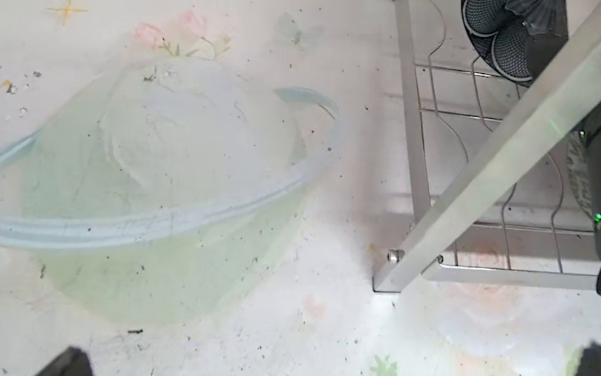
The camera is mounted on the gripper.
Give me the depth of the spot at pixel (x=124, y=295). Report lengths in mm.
Depth: 342 millimeters.

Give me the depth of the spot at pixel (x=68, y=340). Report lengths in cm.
Somewhere near 32.9 centimeters.

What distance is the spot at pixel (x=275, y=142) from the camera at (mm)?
It's 395 millimeters away.

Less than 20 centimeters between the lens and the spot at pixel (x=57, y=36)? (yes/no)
No.

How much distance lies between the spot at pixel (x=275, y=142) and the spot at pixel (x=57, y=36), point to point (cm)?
I'd say 19.5 centimeters.

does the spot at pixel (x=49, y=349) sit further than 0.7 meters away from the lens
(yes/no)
No.

